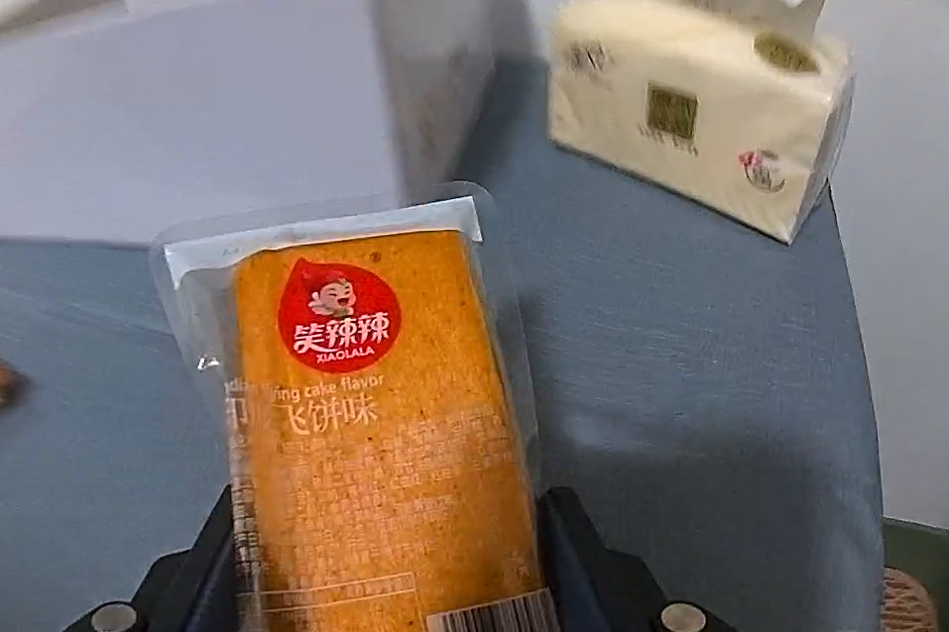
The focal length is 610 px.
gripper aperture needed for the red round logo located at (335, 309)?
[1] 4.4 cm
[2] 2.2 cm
[2] 2.2 cm

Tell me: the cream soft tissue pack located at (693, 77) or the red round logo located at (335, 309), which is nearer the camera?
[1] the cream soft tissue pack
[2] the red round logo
[2] the red round logo

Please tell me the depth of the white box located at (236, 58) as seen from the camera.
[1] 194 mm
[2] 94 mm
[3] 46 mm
[1] 194 mm

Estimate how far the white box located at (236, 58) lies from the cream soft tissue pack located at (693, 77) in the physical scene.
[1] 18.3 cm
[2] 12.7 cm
[1] 18.3 cm

